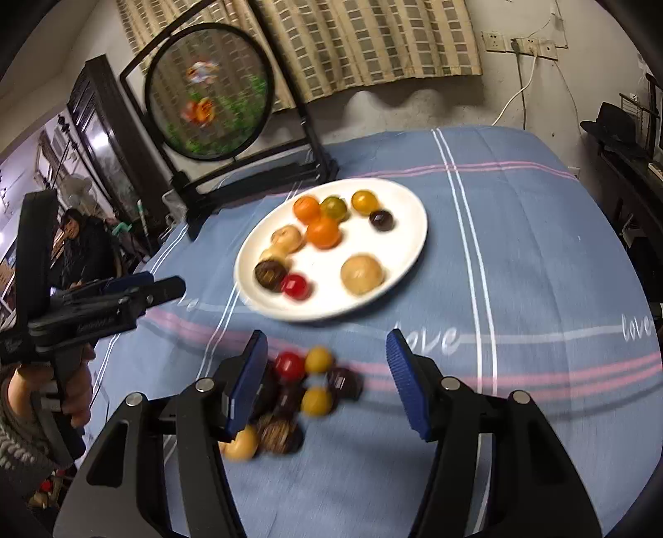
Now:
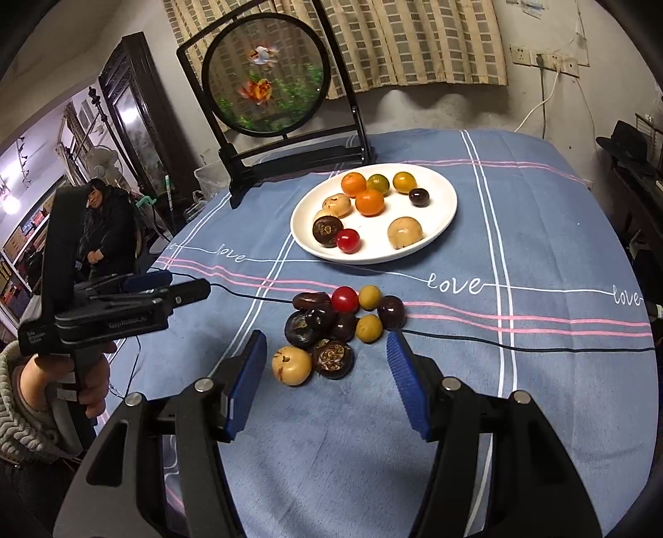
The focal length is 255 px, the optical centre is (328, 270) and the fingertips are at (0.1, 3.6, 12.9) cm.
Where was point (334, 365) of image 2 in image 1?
[278, 447]
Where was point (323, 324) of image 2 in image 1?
[265, 397]
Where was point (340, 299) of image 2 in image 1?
[283, 366]
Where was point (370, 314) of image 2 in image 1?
[318, 385]
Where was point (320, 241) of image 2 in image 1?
[266, 287]
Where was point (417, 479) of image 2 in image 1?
out of view
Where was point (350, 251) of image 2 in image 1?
[298, 300]
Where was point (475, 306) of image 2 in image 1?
[449, 367]
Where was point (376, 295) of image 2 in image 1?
[325, 359]
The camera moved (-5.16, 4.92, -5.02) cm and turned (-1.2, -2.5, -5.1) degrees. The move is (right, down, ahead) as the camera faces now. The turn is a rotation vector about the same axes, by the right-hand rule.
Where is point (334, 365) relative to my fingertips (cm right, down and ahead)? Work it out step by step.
Same point in image 1: (278, 447)
Lens distortion: too large to triangulate
Depth by eye ~ 22.9 cm
Right of the camera ~ 0.5 cm
Down from the camera ~ 9.0 cm
Offset = (right, down, depth) - fingertips = (0.5, 9.0, 22.9) - (0.1, 3.6, 12.9) = (0.4, 5.4, 10.0) cm
If I closed now, would that point be between the fingertips? no
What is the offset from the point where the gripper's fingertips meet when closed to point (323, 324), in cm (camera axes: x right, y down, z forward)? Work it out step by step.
Same point in image 1: (265, 397)
Lens distortion: too large to triangulate
Depth by eye ~ 24.8 cm
Right of the camera = (x - centre x) * depth / focal length = (323 - 328) * 24.8 / 255 = -0.5 cm
Down from the camera = (y - centre y) * depth / focal length = (324 - 270) * 24.8 / 255 = 5.3 cm
Offset = (right, down, depth) - fingertips = (-0.5, 5.3, 24.8) - (0.1, 3.6, 12.9) = (-0.6, 1.7, 11.9) cm
If I closed now, would that point be between the fingertips? no
